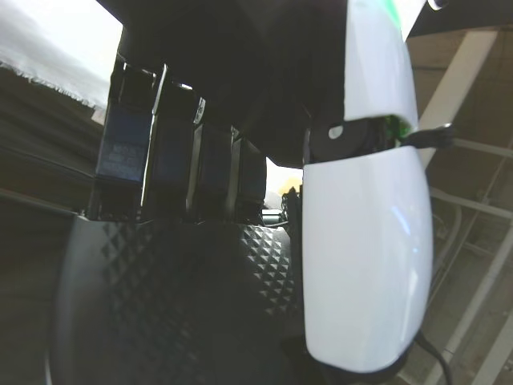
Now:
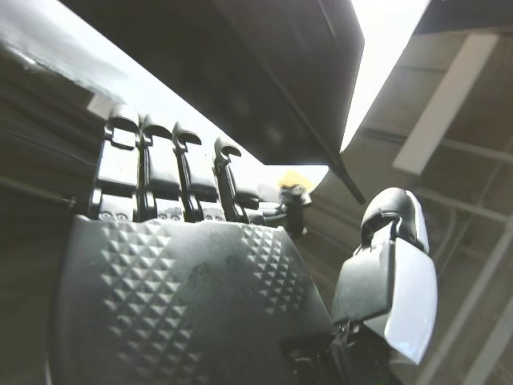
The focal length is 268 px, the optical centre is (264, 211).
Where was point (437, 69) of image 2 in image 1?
[437, 67]
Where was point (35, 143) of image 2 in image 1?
[44, 158]
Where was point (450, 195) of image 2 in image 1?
[455, 192]
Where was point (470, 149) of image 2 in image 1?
[473, 146]
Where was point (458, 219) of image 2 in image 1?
[464, 217]
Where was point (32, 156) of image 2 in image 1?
[42, 172]
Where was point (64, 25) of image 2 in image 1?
[71, 50]
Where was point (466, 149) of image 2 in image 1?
[469, 146]
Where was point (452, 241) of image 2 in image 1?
[458, 238]
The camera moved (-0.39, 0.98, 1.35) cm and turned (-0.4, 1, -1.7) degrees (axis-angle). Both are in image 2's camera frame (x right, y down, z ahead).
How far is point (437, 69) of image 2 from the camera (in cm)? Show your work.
In image 1: (437, 67)
Lens distortion: small
Corrected for the turn = (437, 67) rotated by (0.4, -1, 1.7) degrees = (435, 71)
Shift in x = 435 − 437 = -2 px, too small to triangulate
Depth by eye ≈ 223.6 cm
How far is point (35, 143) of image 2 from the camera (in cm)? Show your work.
In image 1: (44, 158)
Lens distortion: too large to triangulate
Depth by eye ≈ 55.5 cm
